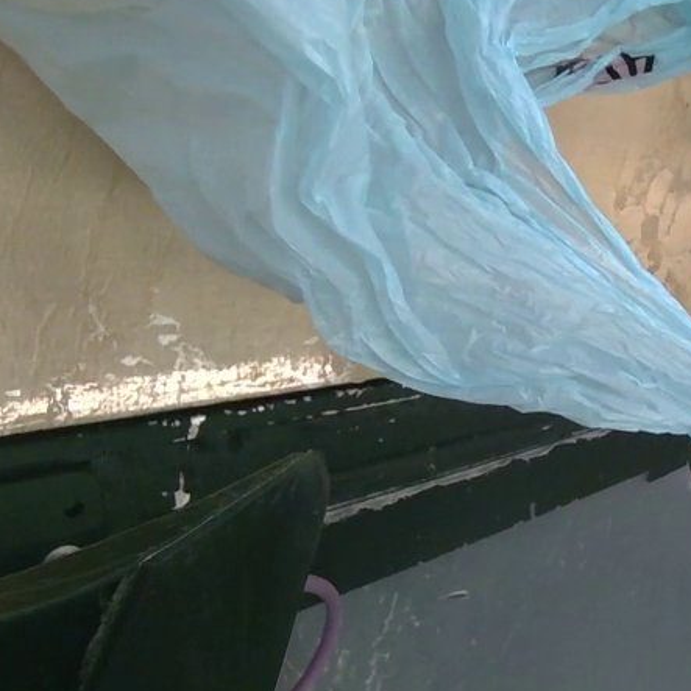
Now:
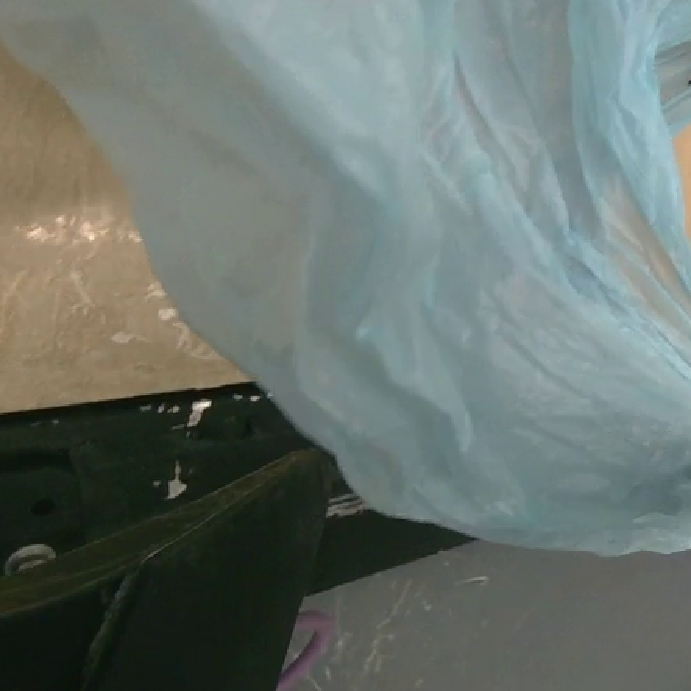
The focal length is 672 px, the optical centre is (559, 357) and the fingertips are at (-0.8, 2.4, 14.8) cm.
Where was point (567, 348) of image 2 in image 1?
[469, 235]
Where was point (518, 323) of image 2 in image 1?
[425, 212]
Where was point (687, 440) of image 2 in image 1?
[589, 317]
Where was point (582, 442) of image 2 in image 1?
[491, 304]
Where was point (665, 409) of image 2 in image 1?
[563, 290]
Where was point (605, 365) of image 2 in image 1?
[505, 251]
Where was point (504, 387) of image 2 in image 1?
[418, 256]
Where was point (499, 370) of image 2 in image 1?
[413, 244]
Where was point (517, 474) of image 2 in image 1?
[438, 330]
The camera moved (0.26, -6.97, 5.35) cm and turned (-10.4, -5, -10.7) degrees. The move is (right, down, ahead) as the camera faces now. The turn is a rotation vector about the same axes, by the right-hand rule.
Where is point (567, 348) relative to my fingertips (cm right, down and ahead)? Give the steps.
Same point in image 1: (469, 235)
Lens distortion: small
With the camera's turn undone = (469, 235) rotated by (10.4, 5, 10.7) degrees = (562, 95)
Parallax in y = 95 - 348 = -253 px
Pixels from centre = 95 - 357 = -262 px
Depth = (focal length * move down - pixels from centre * move ahead) / parallax = (672 * (-6.97) - (-262) * 5.35) / (-253) = (-4683.84 - (-1401.7)) / (-253) = -3282.14 / (-253) = 13.0 cm
Right of the camera = (x - centre x) * depth / focal length = (567 - 559) * 13.0 / 672 = 0.2 cm
Down from the camera = (y - centre y) * depth / focal length = (348 - 357) * 13.0 / 672 = -0.2 cm
Offset = (right, down, depth) - fingertips = (0.2, -0.2, 13.0) - (-0.8, 2.4, 14.8) = (1.0, -2.6, -1.8) cm
Between the fingers? no
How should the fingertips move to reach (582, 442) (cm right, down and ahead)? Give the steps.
Same point in image 1: (491, 304)
Lens distortion: small
With the camera's turn undone = (491, 304) rotated by (10.4, 5, 10.7) degrees = (571, 173)
Parallax in y = 173 - 442 = -269 px
Pixels from centre = 173 - 357 = -184 px
Depth = (focal length * move down - pixels from centre * move ahead) / parallax = (672 * (-6.97) - (-184) * 5.35) / (-269) = (-4683.84 - (-984.4)) / (-269) = -3699.44 / (-269) = 13.8 cm
Right of the camera = (x - centre x) * depth / focal length = (582 - 559) * 13.8 / 672 = 0.5 cm
Down from the camera = (y - centre y) * depth / focal length = (442 - 357) * 13.8 / 672 = 1.7 cm
Offset = (right, down, depth) - fingertips = (0.5, 1.7, 13.8) - (-0.8, 2.4, 14.8) = (1.3, -0.7, -1.0) cm
Between the fingers? maybe
